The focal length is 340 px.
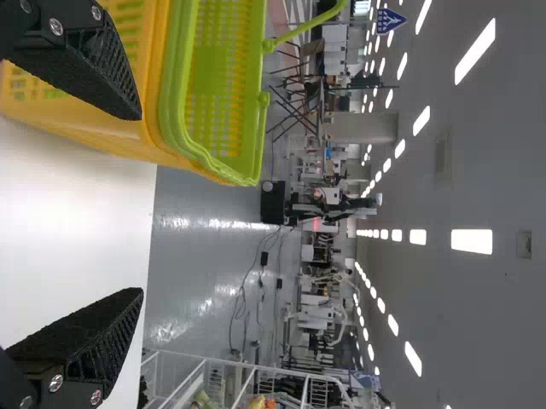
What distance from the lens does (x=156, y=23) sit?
0.260m

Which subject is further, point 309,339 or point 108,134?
point 309,339

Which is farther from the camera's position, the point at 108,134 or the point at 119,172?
the point at 119,172

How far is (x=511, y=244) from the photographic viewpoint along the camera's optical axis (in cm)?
325.0

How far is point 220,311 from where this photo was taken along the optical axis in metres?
3.166

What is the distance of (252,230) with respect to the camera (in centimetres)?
425.6

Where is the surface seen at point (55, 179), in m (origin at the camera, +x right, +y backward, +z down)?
(-0.267, -0.403, -0.028)

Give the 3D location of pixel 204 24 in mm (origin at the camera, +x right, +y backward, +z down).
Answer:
(-111, -513, -275)

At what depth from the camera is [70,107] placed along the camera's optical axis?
291 mm

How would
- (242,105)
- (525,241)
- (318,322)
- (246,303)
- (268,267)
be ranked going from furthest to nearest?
(318,322)
(268,267)
(246,303)
(525,241)
(242,105)

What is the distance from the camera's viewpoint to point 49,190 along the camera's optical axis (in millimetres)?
395

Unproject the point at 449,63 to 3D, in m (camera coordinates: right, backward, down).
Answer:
(2.645, -5.117, -2.145)

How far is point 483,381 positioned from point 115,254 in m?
4.499

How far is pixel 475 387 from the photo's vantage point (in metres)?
3.880

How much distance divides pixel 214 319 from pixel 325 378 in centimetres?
158.0

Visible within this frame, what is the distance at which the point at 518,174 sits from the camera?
3.191 meters

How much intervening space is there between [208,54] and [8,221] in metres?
0.342

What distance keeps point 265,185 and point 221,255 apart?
1.638 metres

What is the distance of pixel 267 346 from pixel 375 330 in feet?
14.617

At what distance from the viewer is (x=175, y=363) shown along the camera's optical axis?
223.3cm

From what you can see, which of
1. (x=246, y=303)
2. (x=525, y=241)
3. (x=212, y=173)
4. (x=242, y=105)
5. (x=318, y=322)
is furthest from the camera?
(x=318, y=322)

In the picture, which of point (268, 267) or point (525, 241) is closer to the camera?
point (525, 241)

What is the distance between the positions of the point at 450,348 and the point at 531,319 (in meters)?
2.034
